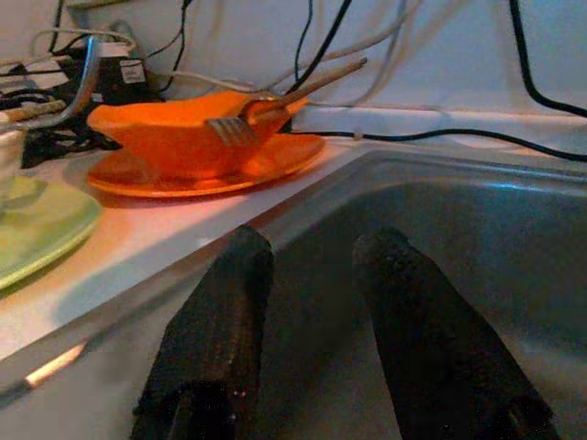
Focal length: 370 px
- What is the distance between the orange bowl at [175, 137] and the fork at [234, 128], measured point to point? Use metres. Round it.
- 0.05 metres
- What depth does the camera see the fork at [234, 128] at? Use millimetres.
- 253 millimetres
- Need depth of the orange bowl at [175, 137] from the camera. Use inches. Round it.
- 11 inches
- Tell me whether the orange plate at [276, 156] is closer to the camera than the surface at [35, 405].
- no
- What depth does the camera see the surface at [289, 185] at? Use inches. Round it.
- 13 inches
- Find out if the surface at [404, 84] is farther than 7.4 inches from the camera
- yes
